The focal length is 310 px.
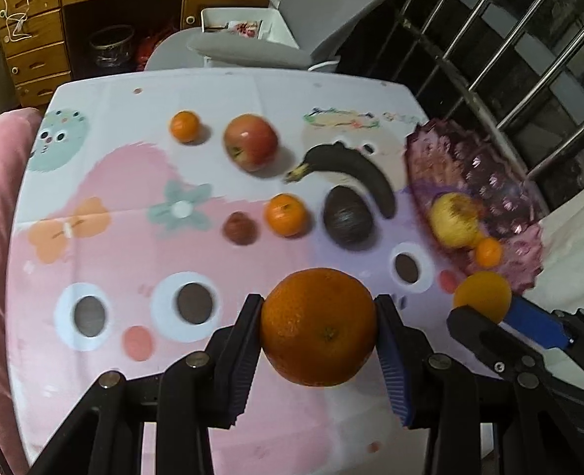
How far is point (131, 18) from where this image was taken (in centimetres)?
105.2

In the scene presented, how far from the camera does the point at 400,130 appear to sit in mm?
471

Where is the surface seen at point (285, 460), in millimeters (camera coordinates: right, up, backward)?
(-11, -211, -232)

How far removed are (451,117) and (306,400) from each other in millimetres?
646

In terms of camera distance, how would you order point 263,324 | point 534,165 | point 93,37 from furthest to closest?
point 93,37 > point 534,165 > point 263,324

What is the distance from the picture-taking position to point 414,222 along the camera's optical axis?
0.39m

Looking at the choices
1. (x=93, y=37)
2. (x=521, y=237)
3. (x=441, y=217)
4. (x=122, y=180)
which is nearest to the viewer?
(x=122, y=180)

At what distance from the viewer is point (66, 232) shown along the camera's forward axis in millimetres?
271

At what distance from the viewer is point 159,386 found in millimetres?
75

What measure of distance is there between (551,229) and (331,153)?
1.172 feet

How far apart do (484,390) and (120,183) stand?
369 millimetres

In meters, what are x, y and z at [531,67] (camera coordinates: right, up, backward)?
(0.446, 0.320, -0.372)

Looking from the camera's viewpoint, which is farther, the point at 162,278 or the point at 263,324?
the point at 162,278

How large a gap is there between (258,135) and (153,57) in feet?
2.22

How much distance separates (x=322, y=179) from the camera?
38.2 centimetres

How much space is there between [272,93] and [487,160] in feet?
1.21

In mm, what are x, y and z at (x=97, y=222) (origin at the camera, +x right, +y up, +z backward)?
(-215, 14, -286)

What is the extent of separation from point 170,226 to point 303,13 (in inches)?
26.99

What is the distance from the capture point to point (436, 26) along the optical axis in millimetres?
560

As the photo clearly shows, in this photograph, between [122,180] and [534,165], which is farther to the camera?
[534,165]

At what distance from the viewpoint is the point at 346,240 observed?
1.018ft

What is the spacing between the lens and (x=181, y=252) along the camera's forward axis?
0.30m
